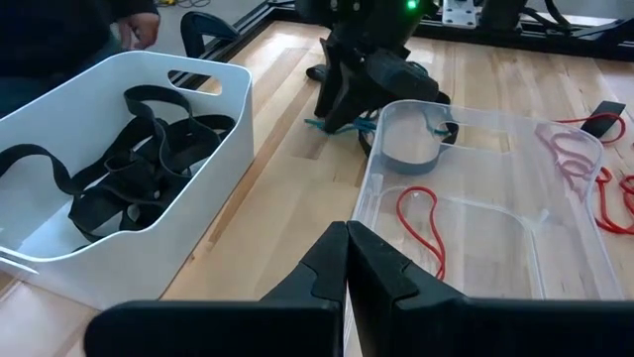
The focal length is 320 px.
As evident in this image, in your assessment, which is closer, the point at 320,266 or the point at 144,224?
the point at 320,266

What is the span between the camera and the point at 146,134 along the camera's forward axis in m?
0.302

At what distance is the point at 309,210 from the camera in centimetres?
26.3

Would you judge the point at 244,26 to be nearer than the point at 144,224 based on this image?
No

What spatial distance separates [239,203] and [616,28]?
559 millimetres

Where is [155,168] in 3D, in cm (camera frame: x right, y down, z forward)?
(-12.6, -1.0, 24.4)

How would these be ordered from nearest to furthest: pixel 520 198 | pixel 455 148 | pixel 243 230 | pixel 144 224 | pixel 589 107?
pixel 144 224 < pixel 243 230 < pixel 520 198 < pixel 455 148 < pixel 589 107

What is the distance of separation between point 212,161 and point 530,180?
0.892ft

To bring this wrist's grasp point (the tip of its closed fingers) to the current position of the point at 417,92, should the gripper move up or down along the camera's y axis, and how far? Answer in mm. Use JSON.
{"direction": "up", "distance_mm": 86}

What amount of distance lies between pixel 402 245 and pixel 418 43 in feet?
1.232

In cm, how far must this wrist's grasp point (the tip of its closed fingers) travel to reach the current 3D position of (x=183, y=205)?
13.5

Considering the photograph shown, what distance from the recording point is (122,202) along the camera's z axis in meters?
0.223

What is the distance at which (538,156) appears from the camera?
1.017 ft

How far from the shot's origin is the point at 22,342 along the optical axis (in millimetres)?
192

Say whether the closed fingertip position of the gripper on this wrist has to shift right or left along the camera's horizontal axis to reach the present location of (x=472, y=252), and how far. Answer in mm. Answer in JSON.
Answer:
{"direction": "right", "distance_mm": 102}

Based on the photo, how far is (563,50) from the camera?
18.22 inches

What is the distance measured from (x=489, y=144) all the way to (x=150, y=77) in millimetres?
337

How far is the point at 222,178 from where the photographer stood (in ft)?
0.815

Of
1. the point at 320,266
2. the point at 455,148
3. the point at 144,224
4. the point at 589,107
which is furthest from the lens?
the point at 589,107

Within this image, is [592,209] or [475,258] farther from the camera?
[592,209]

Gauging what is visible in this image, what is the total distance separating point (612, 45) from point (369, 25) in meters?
0.418

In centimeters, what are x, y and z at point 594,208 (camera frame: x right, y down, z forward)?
(22.9, 2.2, 26.3)

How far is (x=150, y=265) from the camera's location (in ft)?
0.621

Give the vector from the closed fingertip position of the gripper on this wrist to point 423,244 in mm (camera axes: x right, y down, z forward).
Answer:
(68, 28, 130)

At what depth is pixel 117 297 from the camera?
0.184 metres

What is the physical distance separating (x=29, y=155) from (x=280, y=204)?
181mm

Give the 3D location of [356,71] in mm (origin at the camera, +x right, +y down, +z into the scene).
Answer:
(32, -95, 279)
